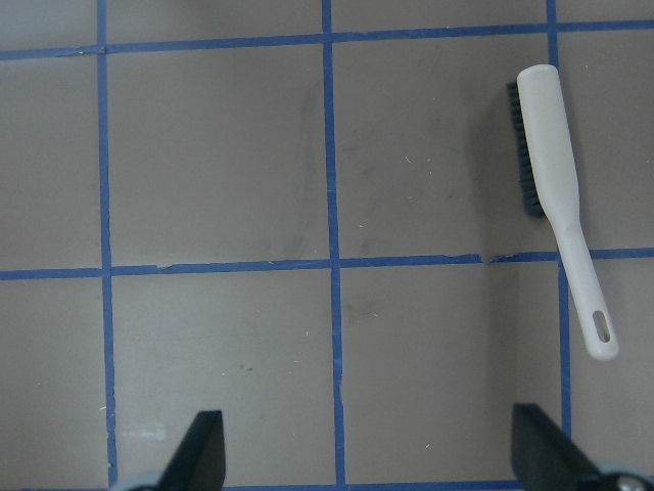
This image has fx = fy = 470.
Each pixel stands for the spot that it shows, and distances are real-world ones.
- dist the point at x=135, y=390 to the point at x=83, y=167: 0.244 metres
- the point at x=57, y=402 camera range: 0.508 metres
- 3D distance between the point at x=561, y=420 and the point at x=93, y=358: 0.498 metres
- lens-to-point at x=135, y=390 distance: 0.505 metres
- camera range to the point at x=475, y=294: 0.494 metres
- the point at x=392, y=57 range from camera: 0.496 metres
